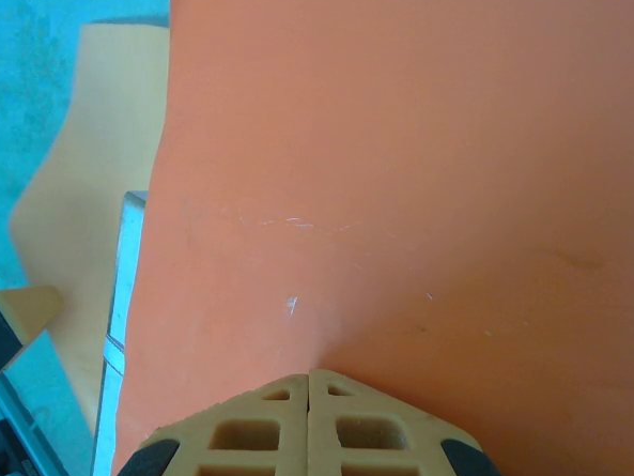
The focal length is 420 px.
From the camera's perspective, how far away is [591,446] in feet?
0.23

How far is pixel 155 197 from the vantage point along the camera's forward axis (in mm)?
125

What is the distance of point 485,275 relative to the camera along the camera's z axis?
0.07 meters

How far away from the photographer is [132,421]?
5.58 inches

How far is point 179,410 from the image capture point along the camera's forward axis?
4.97 inches

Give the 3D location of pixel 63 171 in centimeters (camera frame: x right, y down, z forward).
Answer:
(-19.8, -5.2, 32.4)

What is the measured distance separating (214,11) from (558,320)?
10.2 centimetres

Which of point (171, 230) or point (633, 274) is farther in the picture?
point (171, 230)

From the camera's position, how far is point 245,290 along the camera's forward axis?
4.31 inches

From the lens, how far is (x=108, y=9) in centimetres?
26.9

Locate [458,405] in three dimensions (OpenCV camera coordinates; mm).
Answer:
(26, 32, 79)

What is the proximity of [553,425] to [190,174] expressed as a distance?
10.1cm

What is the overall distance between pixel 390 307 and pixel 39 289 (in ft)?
0.82

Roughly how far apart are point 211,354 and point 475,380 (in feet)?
0.24

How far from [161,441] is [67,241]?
1.038ft

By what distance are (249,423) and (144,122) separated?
0.739 ft

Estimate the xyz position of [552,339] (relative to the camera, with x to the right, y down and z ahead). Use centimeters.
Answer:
(4.0, 1.7, 7.1)

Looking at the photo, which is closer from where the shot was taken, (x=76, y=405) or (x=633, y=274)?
(x=633, y=274)

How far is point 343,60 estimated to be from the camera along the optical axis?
0.09 meters

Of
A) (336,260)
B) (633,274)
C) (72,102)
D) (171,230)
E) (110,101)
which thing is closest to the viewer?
(633,274)

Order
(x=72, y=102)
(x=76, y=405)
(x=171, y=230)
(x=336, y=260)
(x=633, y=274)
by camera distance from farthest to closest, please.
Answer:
(x=76, y=405) > (x=72, y=102) > (x=171, y=230) > (x=336, y=260) > (x=633, y=274)

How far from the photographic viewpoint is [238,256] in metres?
0.11
